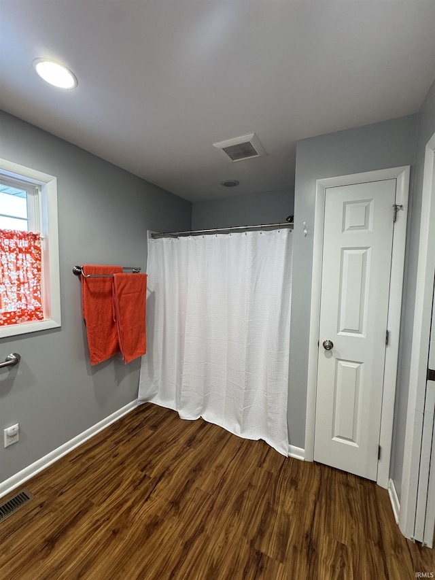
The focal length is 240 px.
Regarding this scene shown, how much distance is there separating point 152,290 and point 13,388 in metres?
1.34

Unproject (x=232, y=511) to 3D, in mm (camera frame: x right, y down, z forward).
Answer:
(86, 1306, 1386)

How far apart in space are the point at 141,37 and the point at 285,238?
4.52 ft

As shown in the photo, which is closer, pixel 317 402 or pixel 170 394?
pixel 317 402

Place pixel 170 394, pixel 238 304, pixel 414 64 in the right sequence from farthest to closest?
pixel 170 394
pixel 238 304
pixel 414 64

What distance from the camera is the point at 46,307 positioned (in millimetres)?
1707

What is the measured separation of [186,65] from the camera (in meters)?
1.09

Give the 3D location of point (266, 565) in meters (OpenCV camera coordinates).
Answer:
(0.23, 1.32, 1.13)

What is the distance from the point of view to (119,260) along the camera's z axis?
2.20 meters

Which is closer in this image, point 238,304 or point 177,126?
point 177,126

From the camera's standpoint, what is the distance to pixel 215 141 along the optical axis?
171 cm

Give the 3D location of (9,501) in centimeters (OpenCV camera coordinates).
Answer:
(-126, 128, 142)

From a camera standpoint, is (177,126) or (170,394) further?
(170,394)

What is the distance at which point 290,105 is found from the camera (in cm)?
133

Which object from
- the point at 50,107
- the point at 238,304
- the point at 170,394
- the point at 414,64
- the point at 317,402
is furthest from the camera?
the point at 170,394

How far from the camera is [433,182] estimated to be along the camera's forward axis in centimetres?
114

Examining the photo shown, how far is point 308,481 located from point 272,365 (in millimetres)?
771

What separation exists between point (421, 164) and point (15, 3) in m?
1.89

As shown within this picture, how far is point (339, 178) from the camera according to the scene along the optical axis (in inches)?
61.6

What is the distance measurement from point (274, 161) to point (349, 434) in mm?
2187

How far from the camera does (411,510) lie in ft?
4.01

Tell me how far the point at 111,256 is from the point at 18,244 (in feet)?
2.22

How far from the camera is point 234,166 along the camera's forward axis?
2.12 meters
